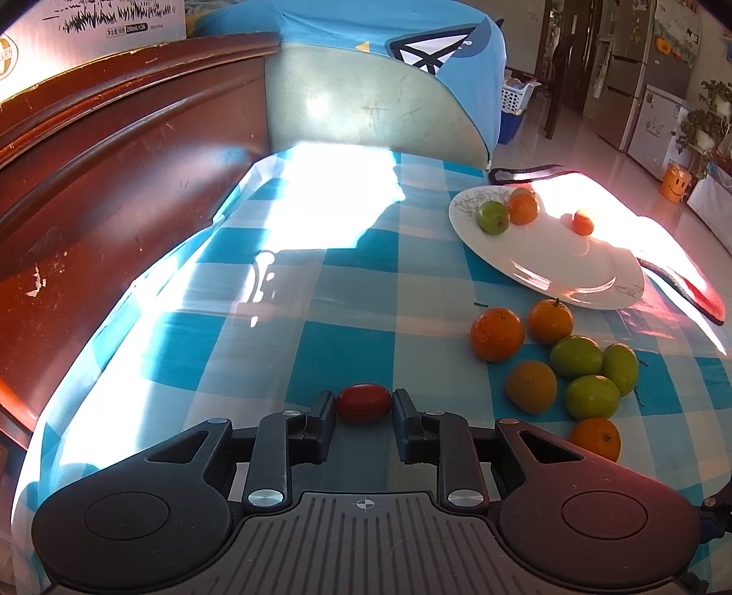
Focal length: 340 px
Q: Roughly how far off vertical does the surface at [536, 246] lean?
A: roughly 89°
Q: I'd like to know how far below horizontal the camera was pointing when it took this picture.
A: roughly 43°
